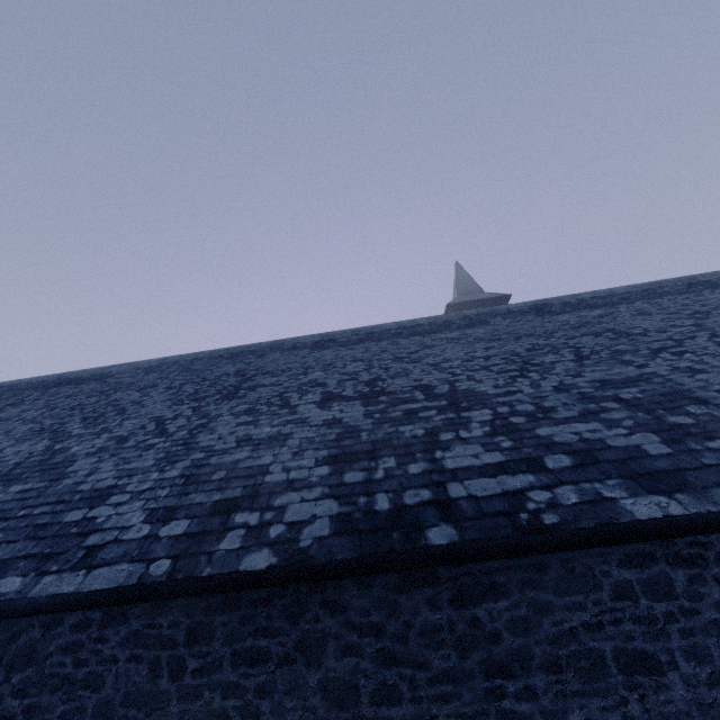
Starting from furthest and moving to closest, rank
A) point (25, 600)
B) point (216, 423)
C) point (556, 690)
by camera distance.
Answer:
1. point (216, 423)
2. point (25, 600)
3. point (556, 690)

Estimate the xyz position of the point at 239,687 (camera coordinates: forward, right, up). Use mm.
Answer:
(3617, -1215, -3295)

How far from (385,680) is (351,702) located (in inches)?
14.9

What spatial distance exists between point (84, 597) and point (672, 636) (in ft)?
19.6

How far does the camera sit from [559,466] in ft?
15.1

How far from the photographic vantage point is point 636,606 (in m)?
3.54

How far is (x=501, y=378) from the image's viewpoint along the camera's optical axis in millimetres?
7324

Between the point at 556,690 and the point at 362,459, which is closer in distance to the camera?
the point at 556,690

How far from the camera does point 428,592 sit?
3.76 metres

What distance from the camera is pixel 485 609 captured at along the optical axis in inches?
144

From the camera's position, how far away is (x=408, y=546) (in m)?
3.82

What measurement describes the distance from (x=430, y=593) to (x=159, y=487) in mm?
4228

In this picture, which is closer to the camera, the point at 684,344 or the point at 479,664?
the point at 479,664

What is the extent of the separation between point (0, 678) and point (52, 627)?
0.64 meters

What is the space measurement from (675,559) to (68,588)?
21.2ft

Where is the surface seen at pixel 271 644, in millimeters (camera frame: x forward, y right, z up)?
(3729, -915, -2942)

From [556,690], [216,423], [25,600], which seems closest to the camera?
[556,690]

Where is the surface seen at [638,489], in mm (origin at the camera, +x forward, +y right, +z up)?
(4043, 3127, -1459)

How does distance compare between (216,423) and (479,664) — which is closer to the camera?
(479,664)

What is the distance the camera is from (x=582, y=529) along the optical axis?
3670mm

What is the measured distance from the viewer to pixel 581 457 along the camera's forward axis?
468 centimetres

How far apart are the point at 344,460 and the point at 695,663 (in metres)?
4.14

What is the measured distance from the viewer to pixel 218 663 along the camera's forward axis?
371cm
